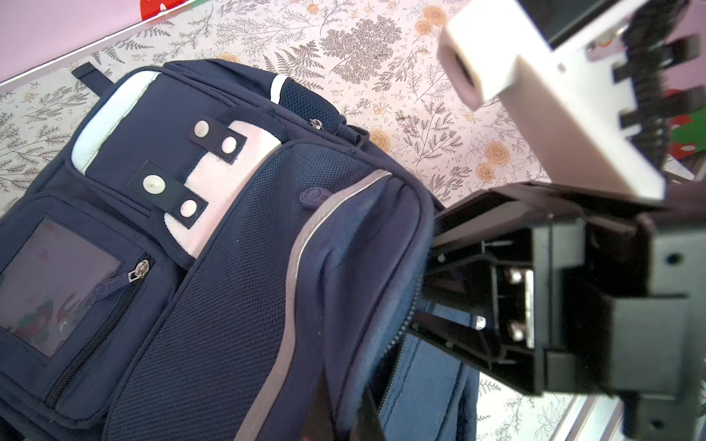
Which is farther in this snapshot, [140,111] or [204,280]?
[140,111]

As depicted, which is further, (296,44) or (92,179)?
(296,44)

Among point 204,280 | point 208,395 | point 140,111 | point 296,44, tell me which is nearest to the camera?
point 208,395

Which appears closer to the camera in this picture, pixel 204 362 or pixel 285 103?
pixel 204 362

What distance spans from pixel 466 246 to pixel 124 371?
236 millimetres

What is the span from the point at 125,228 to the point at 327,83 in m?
0.30

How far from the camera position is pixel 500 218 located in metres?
0.09

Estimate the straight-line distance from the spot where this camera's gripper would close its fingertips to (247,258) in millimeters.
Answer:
116

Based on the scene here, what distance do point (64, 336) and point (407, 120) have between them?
0.42 meters

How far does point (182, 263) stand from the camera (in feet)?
0.68

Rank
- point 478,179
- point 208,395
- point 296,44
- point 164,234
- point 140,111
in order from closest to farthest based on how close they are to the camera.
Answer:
point 208,395 < point 164,234 < point 140,111 < point 478,179 < point 296,44

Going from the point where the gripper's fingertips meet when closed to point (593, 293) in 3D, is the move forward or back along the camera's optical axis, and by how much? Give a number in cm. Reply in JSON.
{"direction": "back", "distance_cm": 2.5}

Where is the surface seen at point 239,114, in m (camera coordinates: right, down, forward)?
(-0.092, -0.098, 0.220)

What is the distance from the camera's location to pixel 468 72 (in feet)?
0.30

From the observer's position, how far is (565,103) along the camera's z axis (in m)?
0.08

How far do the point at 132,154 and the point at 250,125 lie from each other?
12.1 centimetres

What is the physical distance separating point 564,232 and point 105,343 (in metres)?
0.28

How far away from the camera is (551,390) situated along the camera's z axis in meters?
0.09

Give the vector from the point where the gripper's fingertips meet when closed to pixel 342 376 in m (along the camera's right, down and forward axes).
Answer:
(0.001, -0.010, -0.020)

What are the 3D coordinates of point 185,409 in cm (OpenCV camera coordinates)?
(-10.1, 10.7, 15.9)

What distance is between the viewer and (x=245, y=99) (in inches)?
9.08

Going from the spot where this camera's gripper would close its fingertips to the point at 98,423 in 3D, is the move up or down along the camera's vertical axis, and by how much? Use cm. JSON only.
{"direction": "down", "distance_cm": 7.4}

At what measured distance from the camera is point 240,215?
19.0 cm

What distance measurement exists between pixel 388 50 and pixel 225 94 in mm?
290

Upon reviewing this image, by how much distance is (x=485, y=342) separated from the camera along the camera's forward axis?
9.9 centimetres

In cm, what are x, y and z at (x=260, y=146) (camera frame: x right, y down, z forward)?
(-7.0, -6.8, 21.0)

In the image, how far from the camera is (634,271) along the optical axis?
6.2 centimetres
